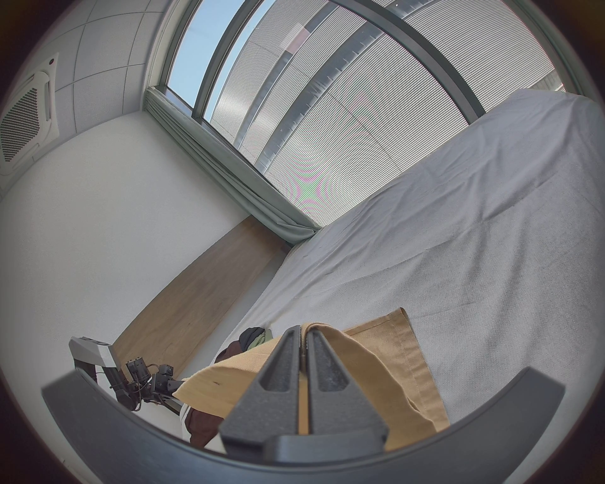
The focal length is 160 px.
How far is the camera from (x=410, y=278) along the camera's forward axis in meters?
0.278

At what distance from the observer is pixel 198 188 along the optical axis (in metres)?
1.224

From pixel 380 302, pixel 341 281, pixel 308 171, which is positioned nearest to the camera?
pixel 380 302

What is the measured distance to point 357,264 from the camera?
0.475m

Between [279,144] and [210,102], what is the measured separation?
2.887 feet

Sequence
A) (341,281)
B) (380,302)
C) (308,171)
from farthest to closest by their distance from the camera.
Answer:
(308,171) → (341,281) → (380,302)

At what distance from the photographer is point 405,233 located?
0.397m

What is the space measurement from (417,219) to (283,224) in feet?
3.271

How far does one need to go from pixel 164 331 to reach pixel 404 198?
1.340 meters

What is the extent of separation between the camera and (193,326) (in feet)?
2.562

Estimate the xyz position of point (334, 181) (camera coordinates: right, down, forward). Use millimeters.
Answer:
(226, -413, 1062)

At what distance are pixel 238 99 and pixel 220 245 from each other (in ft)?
3.788

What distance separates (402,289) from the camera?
277 millimetres

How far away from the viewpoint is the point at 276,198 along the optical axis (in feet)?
4.016

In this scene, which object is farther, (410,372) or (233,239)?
(233,239)

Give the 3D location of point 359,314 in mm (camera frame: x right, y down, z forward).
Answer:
(121, 151, 317)

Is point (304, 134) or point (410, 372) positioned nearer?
point (410, 372)

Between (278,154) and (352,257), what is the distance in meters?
0.966

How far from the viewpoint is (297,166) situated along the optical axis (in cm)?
110.0

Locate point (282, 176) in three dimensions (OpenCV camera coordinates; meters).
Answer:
(-0.145, -0.501, 1.185)

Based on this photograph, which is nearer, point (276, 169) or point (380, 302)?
point (380, 302)

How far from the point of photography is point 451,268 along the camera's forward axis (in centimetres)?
21.6

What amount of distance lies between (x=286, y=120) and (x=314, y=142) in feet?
0.824
